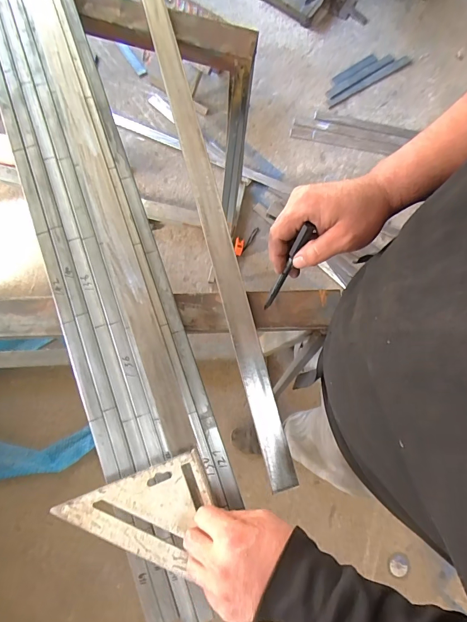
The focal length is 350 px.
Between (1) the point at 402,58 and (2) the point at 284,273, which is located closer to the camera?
(2) the point at 284,273

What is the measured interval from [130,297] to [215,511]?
29.3cm

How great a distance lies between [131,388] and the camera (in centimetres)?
48.3

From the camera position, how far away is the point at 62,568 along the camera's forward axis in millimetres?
1112

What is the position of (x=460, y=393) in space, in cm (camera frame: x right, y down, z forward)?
(13.7, 5.0, 21.5)

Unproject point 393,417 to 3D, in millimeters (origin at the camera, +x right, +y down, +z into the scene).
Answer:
(122, 81, 269)

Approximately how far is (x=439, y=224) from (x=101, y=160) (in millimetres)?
469

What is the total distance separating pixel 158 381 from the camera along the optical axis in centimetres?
47.8

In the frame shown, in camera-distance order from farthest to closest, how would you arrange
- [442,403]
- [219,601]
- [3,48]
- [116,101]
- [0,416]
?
[116,101] → [0,416] → [3,48] → [219,601] → [442,403]

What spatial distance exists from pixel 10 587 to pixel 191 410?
3.439ft

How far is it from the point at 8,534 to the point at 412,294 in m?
1.498

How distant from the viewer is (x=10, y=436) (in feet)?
4.072

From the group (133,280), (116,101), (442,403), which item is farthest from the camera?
(116,101)

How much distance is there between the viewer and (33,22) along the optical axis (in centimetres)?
57.5

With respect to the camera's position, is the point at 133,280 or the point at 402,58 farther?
the point at 402,58

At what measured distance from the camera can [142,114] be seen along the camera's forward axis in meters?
1.474

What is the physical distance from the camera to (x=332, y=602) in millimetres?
311

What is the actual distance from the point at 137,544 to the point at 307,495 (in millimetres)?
1053

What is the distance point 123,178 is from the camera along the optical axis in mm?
541

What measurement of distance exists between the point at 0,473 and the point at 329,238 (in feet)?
4.449

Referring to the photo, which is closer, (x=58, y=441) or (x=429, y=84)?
(x=58, y=441)

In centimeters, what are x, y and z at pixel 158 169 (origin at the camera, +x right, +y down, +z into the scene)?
(-30.4, -56.7, 143.8)

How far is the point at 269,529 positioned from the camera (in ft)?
1.151
